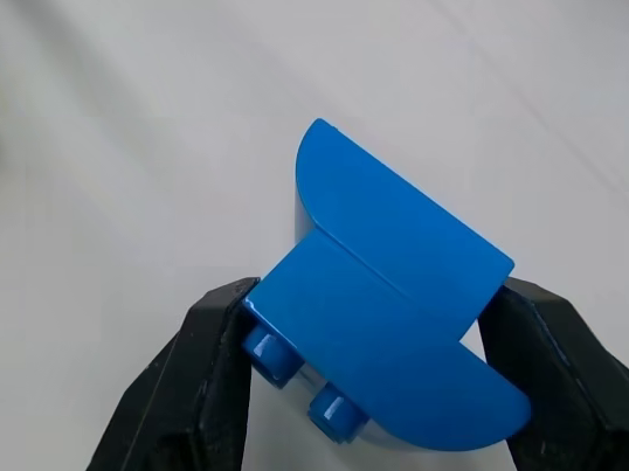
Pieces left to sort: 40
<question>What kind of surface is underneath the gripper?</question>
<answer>A plain white surface</answer>
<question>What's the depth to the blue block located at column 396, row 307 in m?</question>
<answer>0.07m</answer>
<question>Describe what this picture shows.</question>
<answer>A shiny blue toy block with curved ends and two round studs sits between two black gripper fingers above a white surface.</answer>
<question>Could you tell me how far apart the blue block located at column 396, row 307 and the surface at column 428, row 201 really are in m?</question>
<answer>0.02m</answer>
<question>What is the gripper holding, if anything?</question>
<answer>A blue toy block</answer>
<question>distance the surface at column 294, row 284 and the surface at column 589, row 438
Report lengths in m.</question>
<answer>0.05m</answer>
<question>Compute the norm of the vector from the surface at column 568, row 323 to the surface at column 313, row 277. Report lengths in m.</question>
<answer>0.04m</answer>
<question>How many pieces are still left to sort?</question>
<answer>40 pieces</answer>
